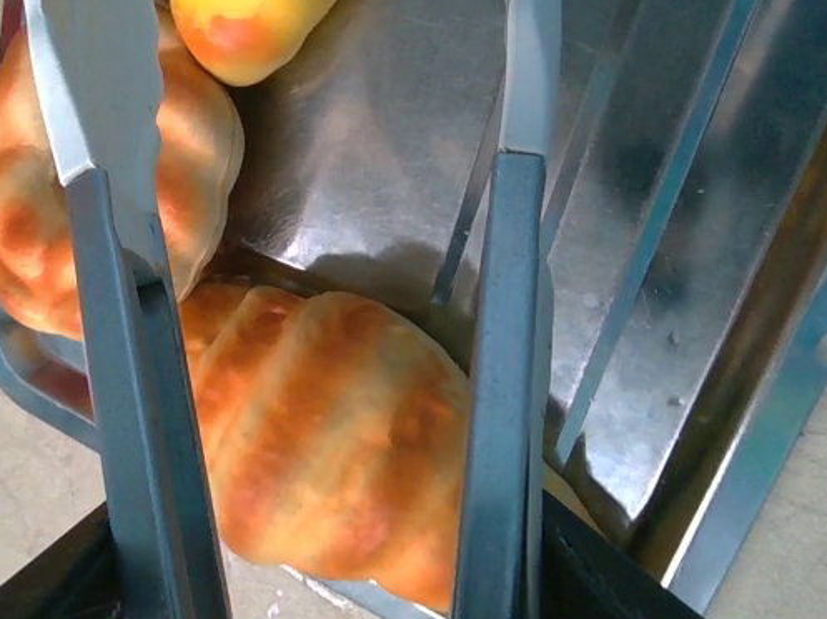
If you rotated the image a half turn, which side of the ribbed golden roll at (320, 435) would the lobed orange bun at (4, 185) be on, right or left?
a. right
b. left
a.
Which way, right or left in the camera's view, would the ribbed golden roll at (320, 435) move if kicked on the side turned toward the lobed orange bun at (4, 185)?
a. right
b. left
a.
